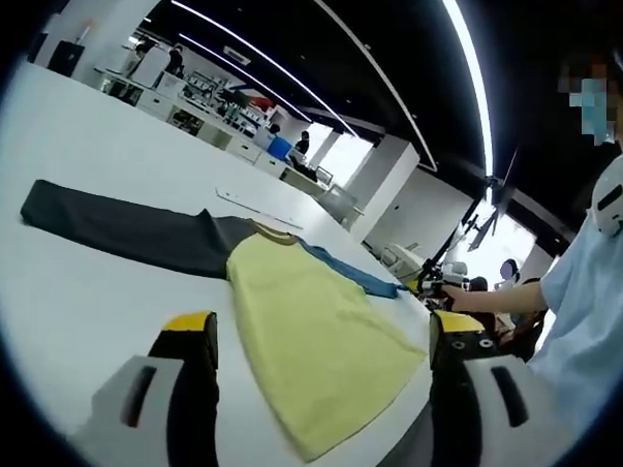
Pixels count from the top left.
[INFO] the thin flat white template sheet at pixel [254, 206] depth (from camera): 58 centimetres.
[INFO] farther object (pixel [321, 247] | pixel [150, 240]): Pixel [321, 247].
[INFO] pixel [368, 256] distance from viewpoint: 90 centimetres.
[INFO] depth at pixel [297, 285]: 36 centimetres.
